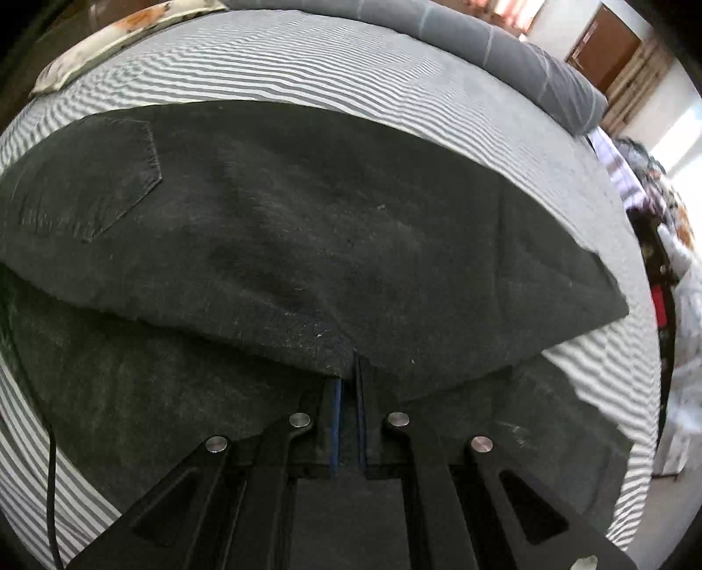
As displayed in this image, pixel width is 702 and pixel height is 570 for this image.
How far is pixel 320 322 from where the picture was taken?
0.115m

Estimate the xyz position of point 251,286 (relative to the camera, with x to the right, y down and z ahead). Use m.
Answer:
(-0.043, -0.005, 0.115)

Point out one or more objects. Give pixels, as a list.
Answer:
- back pocket [109,184]

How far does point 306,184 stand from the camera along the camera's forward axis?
138 mm

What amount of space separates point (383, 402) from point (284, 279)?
66mm

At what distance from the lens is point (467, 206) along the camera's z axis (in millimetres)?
158

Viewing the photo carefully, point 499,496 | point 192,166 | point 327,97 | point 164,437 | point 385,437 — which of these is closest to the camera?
point 499,496

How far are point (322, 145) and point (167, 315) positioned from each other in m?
0.132

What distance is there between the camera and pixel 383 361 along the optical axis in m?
0.118

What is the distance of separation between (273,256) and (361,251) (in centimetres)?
4.2

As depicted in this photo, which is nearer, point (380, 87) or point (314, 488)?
point (314, 488)

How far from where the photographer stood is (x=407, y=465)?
0.205 feet

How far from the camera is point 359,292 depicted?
0.123m

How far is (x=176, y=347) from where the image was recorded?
111 mm

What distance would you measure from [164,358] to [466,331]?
151 mm

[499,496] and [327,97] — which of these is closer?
[499,496]

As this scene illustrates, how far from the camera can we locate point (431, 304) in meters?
0.129

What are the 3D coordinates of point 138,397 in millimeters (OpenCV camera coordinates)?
(-103, 49, 97)
